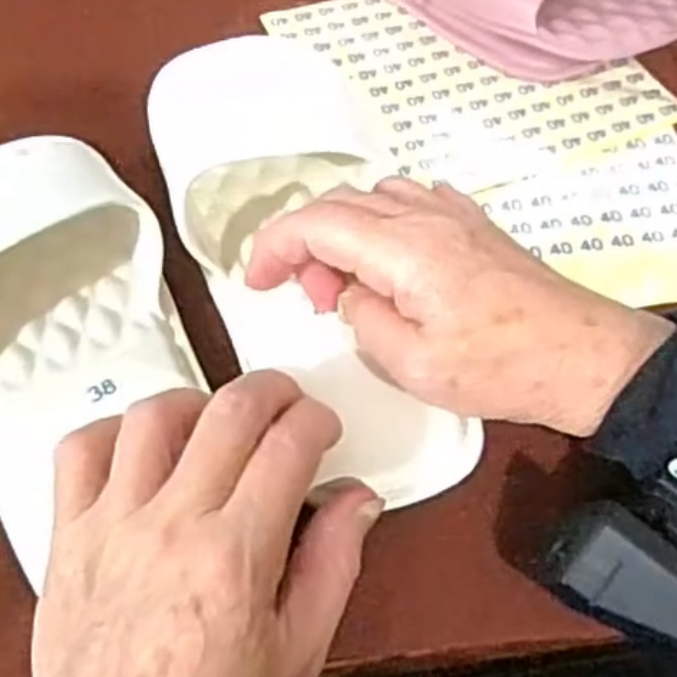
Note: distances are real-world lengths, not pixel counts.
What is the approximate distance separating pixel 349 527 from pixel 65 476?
90 millimetres

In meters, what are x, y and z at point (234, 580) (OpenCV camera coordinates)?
(-0.028, 0.065, 0.254)

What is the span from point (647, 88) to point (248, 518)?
1.021ft

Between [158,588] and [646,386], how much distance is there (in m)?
0.15

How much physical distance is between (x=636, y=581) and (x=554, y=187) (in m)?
0.19

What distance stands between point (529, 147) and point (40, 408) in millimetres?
248

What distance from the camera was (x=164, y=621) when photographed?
254 mm

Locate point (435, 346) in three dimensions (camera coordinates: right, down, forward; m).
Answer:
(0.032, 0.002, 0.293)

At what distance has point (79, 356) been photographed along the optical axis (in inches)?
13.31

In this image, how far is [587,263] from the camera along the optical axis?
1.244 feet

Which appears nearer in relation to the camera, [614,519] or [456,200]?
[614,519]

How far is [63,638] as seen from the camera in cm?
27.3

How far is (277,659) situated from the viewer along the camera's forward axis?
268 millimetres

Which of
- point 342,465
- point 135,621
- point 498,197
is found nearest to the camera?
point 135,621

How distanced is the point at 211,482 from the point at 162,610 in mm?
36

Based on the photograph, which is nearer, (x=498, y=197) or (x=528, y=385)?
(x=528, y=385)

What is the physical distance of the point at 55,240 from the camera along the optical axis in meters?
0.36

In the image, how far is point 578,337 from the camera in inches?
11.11

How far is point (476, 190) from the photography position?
407 millimetres

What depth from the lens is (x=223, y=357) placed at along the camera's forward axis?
350 millimetres

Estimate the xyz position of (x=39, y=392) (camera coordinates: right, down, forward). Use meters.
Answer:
(-0.109, 0.019, 0.330)

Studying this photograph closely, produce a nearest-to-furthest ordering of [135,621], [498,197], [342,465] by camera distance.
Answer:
1. [135,621]
2. [342,465]
3. [498,197]

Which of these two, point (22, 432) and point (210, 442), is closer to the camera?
point (210, 442)
